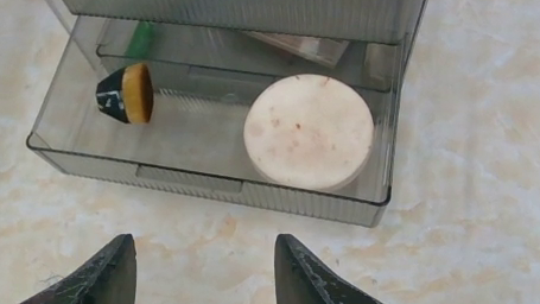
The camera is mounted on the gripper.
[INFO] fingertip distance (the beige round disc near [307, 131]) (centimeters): 22.0
